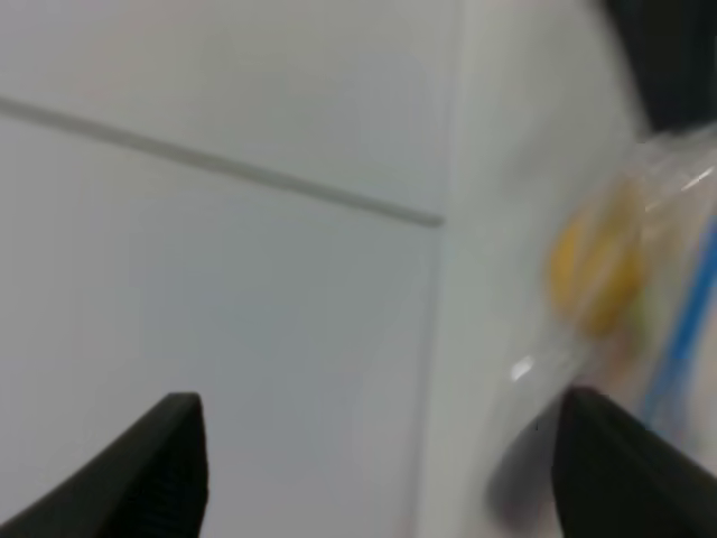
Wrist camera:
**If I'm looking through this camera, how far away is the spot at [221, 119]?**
17.5 in

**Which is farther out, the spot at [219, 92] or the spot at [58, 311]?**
the spot at [219, 92]

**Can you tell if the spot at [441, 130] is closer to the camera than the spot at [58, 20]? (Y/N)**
N

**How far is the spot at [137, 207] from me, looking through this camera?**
16.0 in

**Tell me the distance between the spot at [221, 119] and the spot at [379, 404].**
8.5 in

